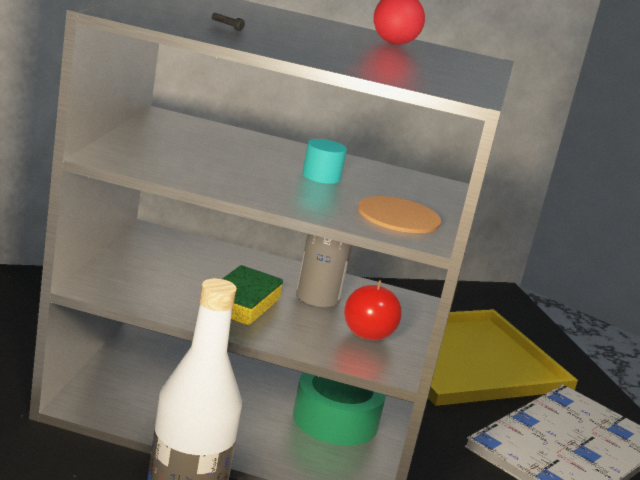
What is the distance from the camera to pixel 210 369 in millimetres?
949

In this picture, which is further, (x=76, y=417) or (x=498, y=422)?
(x=498, y=422)

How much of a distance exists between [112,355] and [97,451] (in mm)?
196

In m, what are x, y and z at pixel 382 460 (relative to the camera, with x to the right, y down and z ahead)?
(0.073, 0.259, 1.258)

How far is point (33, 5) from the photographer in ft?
4.688

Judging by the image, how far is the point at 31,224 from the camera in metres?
1.557

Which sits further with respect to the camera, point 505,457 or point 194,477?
point 505,457

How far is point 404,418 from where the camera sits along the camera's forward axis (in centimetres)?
135.4

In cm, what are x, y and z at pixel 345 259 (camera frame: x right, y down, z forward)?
(2.9, 2.2, 122.9)

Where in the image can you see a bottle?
(200, 399)

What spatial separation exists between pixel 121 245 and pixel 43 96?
1.003 feet

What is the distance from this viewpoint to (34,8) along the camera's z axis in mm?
1431

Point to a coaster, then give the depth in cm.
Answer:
(399, 214), 112.5 cm

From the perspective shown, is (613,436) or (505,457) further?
(613,436)

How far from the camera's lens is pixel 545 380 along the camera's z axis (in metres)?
1.505

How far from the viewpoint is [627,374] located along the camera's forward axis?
10.388 ft

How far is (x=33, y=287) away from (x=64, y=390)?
0.956 ft

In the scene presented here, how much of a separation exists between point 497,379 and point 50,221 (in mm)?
694

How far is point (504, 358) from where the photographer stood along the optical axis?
157.8 centimetres
